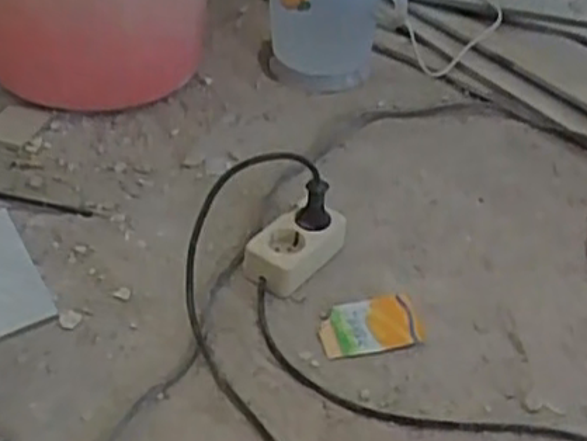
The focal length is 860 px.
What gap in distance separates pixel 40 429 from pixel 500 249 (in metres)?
0.49

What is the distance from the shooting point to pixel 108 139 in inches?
39.74

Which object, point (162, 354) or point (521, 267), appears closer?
point (162, 354)

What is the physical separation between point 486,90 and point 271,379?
1.780ft

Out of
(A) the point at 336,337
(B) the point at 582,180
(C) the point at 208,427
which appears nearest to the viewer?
(C) the point at 208,427

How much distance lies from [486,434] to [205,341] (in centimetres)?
25.8

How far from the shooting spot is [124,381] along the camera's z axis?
0.74m

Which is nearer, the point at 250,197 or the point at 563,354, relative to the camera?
the point at 563,354

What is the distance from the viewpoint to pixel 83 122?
40.67 inches

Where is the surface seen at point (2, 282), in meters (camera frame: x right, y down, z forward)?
(-0.225, 0.048, 0.665)

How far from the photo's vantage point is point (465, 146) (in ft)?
3.44

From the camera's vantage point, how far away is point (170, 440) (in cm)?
69.8

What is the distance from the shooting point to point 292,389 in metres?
0.75

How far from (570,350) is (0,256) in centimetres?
51.4

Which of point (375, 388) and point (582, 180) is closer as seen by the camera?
point (375, 388)

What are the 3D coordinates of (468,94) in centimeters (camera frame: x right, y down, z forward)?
(22.5, -16.1, 111.2)

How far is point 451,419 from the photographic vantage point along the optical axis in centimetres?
74.2

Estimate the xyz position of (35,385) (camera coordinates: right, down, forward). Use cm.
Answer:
(-21.9, 14.0, 72.8)

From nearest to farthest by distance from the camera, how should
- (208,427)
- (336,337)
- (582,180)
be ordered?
(208,427)
(336,337)
(582,180)

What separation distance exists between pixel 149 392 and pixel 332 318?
0.18m

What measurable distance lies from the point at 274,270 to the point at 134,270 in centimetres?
14.1

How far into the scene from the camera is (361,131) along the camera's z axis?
1.03 m

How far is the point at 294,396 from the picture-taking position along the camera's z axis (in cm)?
74.4
